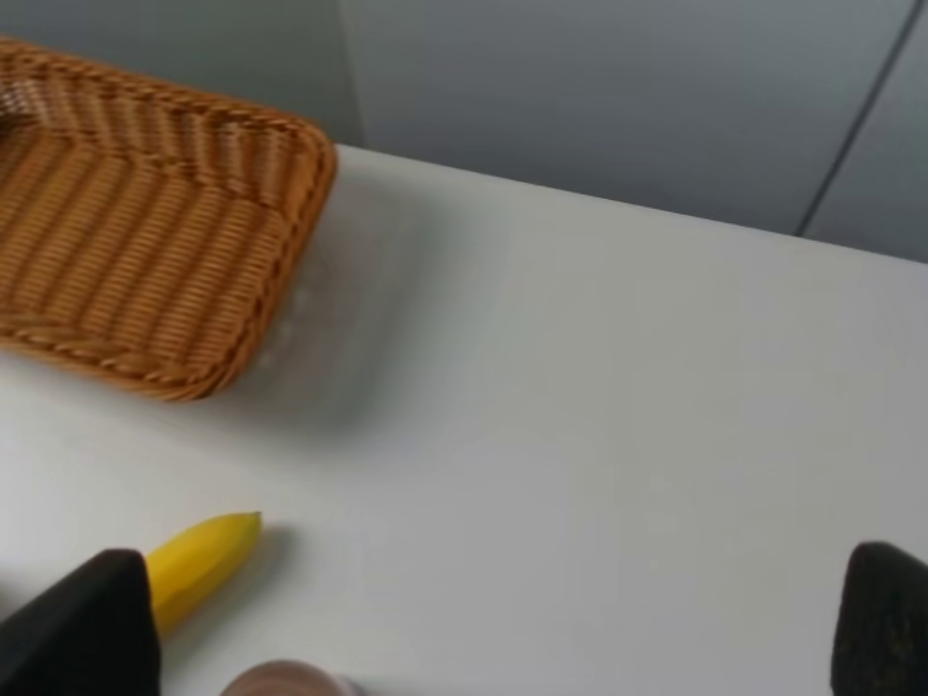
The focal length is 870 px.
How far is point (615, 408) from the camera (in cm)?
53.0
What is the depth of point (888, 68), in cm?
56.5
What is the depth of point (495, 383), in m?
0.54
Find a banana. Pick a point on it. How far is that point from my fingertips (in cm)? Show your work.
Where the fingertips would meet: at (495, 578), depth ≈ 12.0 cm
Banana: at (189, 569), depth ≈ 46.1 cm
Ahead = object depth - fingertip depth = 46.1 - 12.0 = 34.1 cm
Right of the fingertips ≈ -14.7 cm
Down from the fingertips ≈ 8.2 cm
Total distance = √(ahead² + right² + down²) = √(34.1² + (-14.7)² + 8.2²) = 38.0 cm
